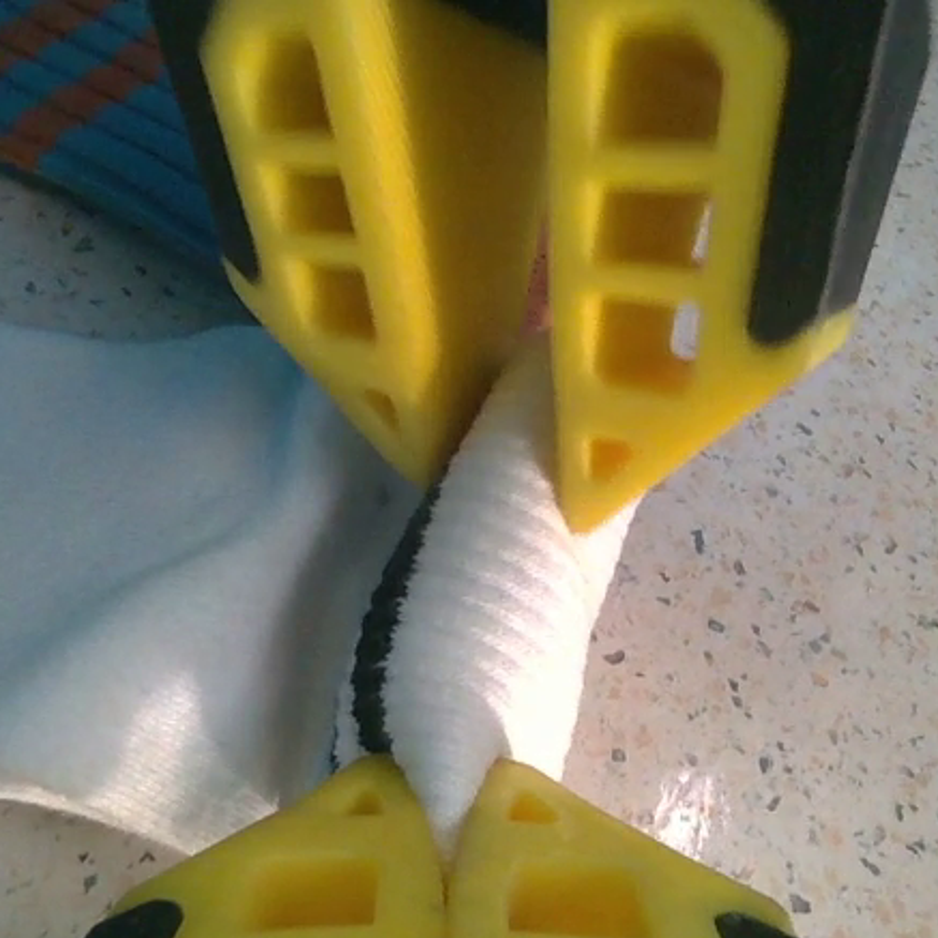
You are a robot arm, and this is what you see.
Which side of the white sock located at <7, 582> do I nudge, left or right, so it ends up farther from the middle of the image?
right
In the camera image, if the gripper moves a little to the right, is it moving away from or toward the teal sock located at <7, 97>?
away from
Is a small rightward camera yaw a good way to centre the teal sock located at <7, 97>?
no
